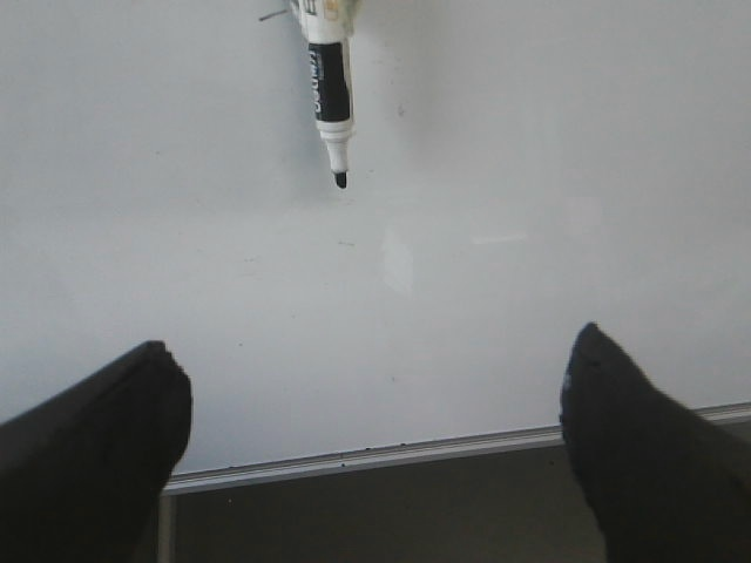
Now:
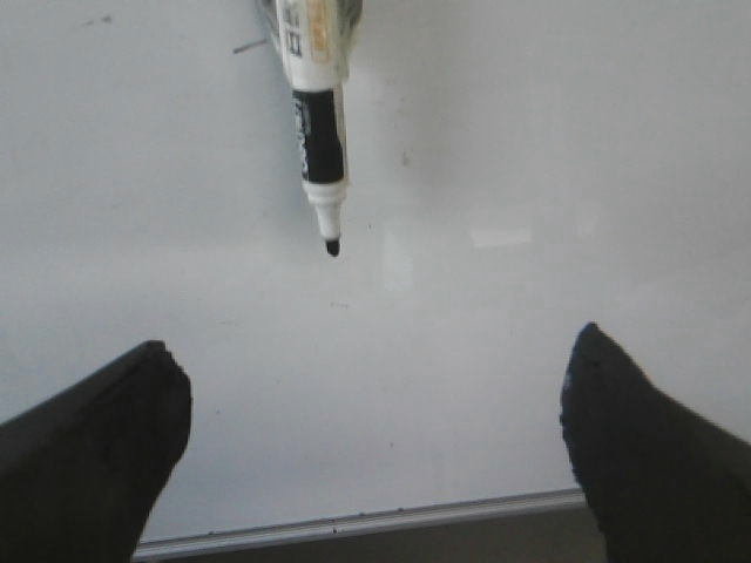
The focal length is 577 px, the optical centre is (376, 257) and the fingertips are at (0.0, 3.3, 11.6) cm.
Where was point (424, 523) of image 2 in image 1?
[423, 459]
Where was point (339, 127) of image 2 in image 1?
[346, 73]
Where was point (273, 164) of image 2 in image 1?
[290, 115]
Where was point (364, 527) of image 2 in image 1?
[369, 461]
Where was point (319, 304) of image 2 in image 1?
[328, 244]
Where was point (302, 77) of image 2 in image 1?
[316, 32]
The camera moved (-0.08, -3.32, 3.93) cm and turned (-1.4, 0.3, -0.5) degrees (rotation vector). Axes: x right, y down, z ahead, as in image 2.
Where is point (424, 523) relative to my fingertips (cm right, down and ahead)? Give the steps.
Match in image 1: (423, 459)
Lens distortion: small
Corrected for the turn = (423, 459) rotated by (1.4, -0.3, 0.5) degrees = (418, 444)
Parallax in y = 444 − 523 = -79 px
Pixels from centre = 444 − 257 = 187 px
Depth = (focal length × move down − pixels from centre × move ahead) / parallax = (577 × (-3.32) − 187 × 3.93) / (-79) = (-1915.64 − 734.91) / (-79) = -2650.55 / (-79) = 33.6 cm
Right of the camera = (x − centre x) × depth / focal length = (424 − 376) × 33.6 / 577 = 2.8 cm
Down from the camera = (y − centre y) × depth / focal length = (523 − 257) × 33.6 / 577 = 15.5 cm
From the fingertips = (right, down, depth) − fingertips = (2.8, 15.5, 33.6) − (0.0, 3.3, 11.6) = (2.8, 12.2, 22.0) cm
Is that point where the fingertips would close? no
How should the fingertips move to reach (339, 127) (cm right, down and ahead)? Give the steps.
Match in image 1: (346, 73)
Lens distortion: small
Corrected for the turn = (346, 73) rotated by (1.4, -0.3, 0.5) degrees = (344, 57)
Parallax in y = 57 − 127 = -70 px
Pixels from centre = 57 − 257 = -200 px
Depth = (focal length × move down − pixels from centre × move ahead) / parallax = (577 × (-3.32) − (-200) × 3.93) / (-70) = (-1915.64 − (-786)) / (-70) = -1129.64 / (-70) = 16.1 cm
Right of the camera = (x − centre x) × depth / focal length = (339 − 376) × 16.1 / 577 = -1.0 cm
Down from the camera = (y − centre y) × depth / focal length = (127 − 257) × 16.1 / 577 = -3.6 cm
From the fingertips = (right, down, depth) − fingertips = (-1.0, -3.6, 16.1) − (0.0, 3.3, 11.6) = (-1.0, -6.9, 4.5) cm
Is that point where the fingertips would close? no
